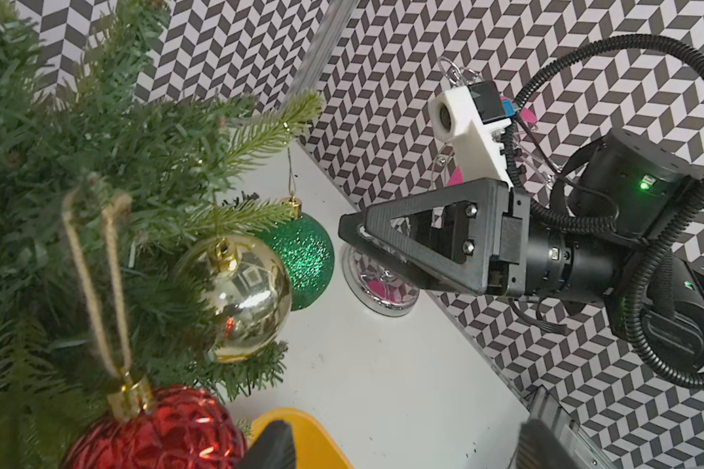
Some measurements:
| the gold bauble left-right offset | 0.060 m to the left. |
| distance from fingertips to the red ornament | 0.076 m. |
